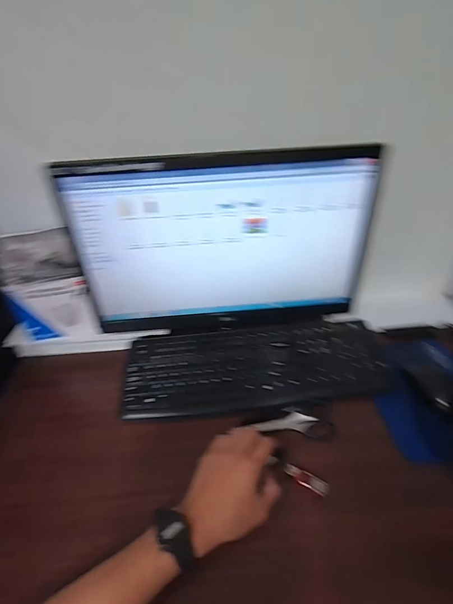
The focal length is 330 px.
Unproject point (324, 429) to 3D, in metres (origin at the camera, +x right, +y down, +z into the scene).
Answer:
(0.146, 0.189, 0.493)

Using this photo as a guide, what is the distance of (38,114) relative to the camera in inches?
22.95

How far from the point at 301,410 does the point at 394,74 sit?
715 mm

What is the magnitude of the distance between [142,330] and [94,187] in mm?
259

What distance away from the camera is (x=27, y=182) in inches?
23.46

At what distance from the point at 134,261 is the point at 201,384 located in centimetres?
22.9

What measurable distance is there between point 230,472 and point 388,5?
2.959 ft

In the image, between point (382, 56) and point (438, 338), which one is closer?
point (438, 338)

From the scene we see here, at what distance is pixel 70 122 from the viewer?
637 millimetres

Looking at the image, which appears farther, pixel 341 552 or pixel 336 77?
pixel 336 77

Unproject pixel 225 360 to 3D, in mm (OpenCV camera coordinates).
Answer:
(-1, 100, 569)

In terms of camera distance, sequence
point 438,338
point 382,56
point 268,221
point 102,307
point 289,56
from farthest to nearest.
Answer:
point 289,56 > point 382,56 > point 438,338 > point 102,307 > point 268,221

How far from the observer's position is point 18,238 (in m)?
0.582

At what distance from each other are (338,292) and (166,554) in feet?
1.424

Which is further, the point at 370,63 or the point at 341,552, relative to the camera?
the point at 370,63

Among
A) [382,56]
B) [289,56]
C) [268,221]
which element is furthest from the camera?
[289,56]

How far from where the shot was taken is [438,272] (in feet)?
2.280

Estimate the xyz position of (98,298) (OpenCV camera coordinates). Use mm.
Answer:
(-207, -5, 537)

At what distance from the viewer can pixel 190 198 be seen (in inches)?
18.08

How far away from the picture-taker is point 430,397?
0.521m

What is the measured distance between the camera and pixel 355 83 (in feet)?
2.463

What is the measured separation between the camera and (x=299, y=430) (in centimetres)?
49.5

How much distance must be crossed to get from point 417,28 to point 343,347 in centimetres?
64.1
